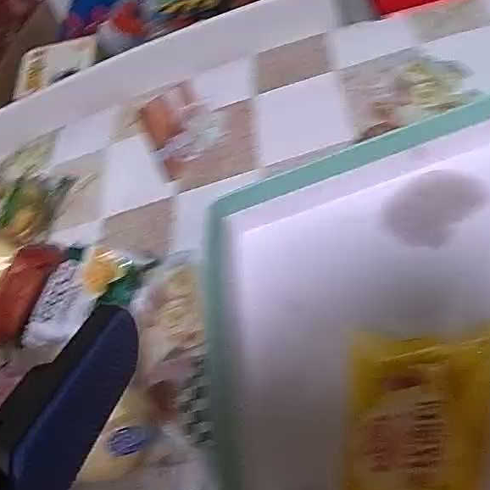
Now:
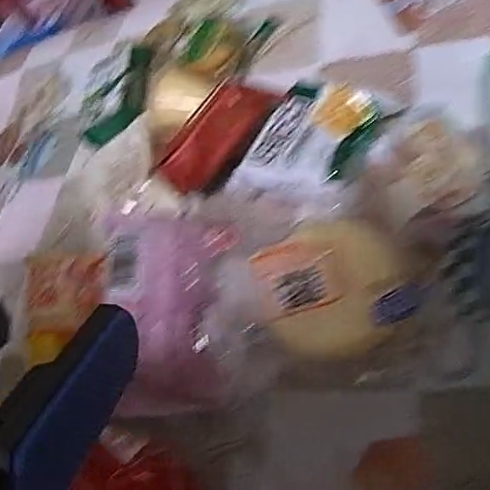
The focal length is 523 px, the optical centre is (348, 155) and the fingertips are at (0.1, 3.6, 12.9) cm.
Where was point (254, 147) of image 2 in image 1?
[38, 305]
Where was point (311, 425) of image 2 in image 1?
out of view
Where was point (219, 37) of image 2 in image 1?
[24, 201]
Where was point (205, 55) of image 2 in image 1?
[13, 219]
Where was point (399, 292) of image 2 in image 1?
[130, 429]
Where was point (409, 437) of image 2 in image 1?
out of view
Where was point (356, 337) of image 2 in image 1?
[105, 466]
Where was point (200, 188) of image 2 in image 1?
[10, 341]
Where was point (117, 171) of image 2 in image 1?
out of view
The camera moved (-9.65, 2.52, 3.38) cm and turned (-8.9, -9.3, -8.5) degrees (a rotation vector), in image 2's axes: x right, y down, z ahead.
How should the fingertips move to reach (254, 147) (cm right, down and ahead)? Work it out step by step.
Match in image 1: (38, 305)
Lens distortion: too large to triangulate
Estimated depth ≈ 25.5 cm
Right of the camera = (x - centre x) * depth / focal length = (254 - 348) * 25.5 / 523 = -4.6 cm
Down from the camera = (y - centre y) * depth / focal length = (147 - 155) * 25.5 / 523 = -0.4 cm
From the fingertips = (right, down, depth) - fingertips = (-4.6, -0.4, 25.5) - (0.1, 3.6, 12.9) = (-4.7, -4.0, 12.6) cm
Between the fingers? no
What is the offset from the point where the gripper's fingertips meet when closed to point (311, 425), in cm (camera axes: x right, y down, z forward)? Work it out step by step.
Match in image 1: out of view, so can't triangulate
Estimated depth ≈ 18.7 cm
Right of the camera ≈ -1.5 cm
Down from the camera ≈ 10.7 cm
From the fingertips = (right, down, depth) - fingertips = (-1.5, 10.7, 18.7) - (0.1, 3.6, 12.9) = (-1.6, 7.1, 5.8) cm
Between the fingers? no
